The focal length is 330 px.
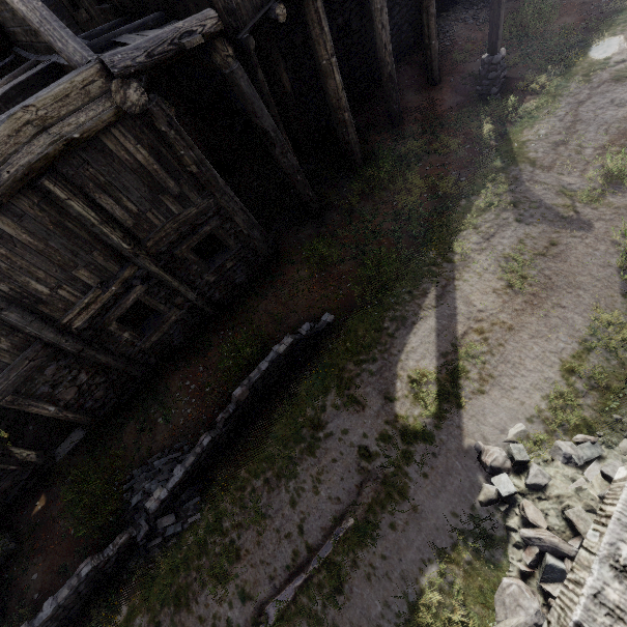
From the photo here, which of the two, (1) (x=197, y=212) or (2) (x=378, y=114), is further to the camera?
(2) (x=378, y=114)

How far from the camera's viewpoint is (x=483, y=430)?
607 cm

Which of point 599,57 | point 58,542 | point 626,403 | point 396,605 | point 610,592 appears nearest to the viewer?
point 610,592

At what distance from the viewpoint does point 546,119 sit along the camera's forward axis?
386 inches

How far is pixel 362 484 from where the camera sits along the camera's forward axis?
245 inches

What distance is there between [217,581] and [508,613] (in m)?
4.72

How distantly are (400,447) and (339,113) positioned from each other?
30.4 feet

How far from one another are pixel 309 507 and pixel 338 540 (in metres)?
0.74

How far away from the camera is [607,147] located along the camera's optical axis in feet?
28.3

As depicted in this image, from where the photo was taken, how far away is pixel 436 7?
13857 millimetres

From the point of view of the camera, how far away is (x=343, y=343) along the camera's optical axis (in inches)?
314

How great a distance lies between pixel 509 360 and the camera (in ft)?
21.6

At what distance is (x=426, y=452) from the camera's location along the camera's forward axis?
612cm

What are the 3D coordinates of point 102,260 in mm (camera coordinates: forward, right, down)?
(7102, -4593, -1151)

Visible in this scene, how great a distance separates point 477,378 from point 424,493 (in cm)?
238

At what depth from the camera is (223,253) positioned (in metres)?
9.23

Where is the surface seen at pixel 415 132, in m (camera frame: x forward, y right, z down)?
(11.60, 3.53, -6.34)

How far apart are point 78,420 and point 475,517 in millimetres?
9088

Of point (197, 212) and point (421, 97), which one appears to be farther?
point (421, 97)

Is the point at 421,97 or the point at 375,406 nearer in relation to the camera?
the point at 375,406

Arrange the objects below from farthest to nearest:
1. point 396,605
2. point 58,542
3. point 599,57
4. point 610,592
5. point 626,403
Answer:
point 599,57 → point 58,542 → point 626,403 → point 396,605 → point 610,592

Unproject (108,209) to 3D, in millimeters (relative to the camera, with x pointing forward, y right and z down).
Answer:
(6655, -4180, -2111)

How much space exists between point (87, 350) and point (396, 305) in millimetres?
7329
